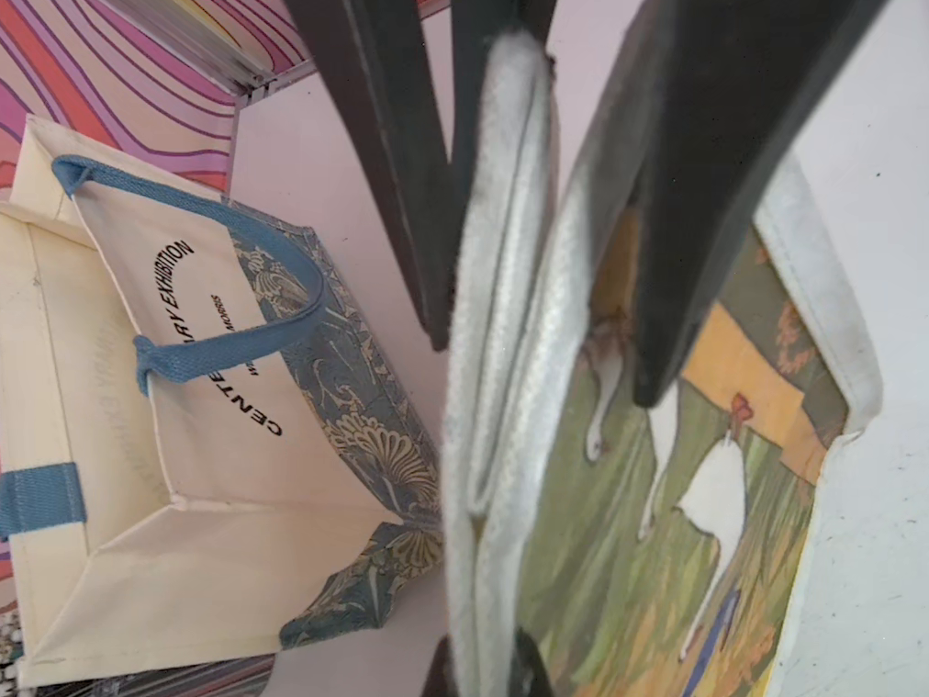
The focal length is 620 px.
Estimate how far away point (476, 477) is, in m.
0.080
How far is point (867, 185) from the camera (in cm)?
37.6
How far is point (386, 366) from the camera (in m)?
0.519
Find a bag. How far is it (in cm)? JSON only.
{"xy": [216, 496], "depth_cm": 26.7}
